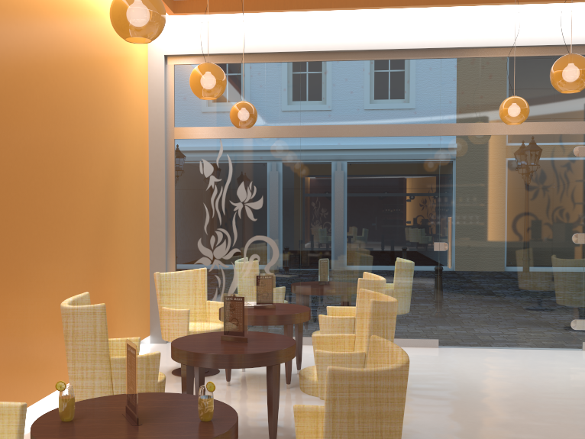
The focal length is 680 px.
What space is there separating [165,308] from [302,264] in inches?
85.4

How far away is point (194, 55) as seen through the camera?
822cm

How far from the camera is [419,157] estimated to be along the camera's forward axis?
26.3 ft

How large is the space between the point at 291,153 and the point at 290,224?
2.76ft

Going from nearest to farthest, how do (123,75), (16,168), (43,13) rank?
(16,168)
(43,13)
(123,75)

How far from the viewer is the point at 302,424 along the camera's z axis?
3088 mm

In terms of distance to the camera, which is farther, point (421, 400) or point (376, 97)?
point (376, 97)

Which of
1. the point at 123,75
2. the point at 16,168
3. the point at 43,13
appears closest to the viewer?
the point at 16,168

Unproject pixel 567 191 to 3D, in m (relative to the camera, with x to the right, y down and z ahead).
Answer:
(3.16, -0.32, 7.88)

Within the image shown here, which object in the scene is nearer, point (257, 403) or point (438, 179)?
point (257, 403)

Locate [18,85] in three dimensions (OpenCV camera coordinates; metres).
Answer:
(-2.02, -0.99, 5.00)

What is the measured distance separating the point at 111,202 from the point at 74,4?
195cm

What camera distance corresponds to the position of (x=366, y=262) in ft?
26.5

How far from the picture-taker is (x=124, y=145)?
7.35 meters

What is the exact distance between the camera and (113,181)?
6982 mm

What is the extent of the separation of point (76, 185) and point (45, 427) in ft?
11.8

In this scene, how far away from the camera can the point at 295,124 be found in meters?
8.15

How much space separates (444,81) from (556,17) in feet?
4.57

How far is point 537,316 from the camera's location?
312 inches

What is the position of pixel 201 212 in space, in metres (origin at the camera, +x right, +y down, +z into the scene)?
(-1.11, -0.08, 8.25)

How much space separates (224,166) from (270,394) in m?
4.28

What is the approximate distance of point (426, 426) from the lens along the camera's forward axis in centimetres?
499

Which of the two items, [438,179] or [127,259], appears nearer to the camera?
[127,259]
